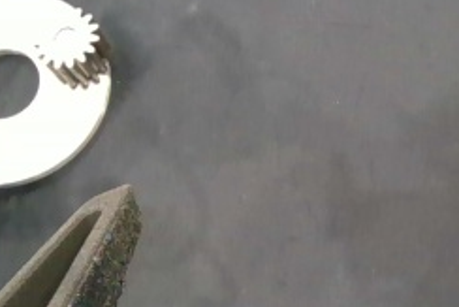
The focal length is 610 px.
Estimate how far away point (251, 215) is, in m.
0.39
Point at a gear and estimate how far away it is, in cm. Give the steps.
Position in the image: (74, 53)
Opposite edges: (56, 75), (100, 31)
Apparent size = sqrt((100 - 56)^2 + (75 - 31)^2) = 62 px
True size ≈ 4.0 cm
Distance = focal length * true size / apparent size = 610 * 4.0 / 62 = 39.4 cm
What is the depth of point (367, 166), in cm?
39.2
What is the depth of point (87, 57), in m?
0.39
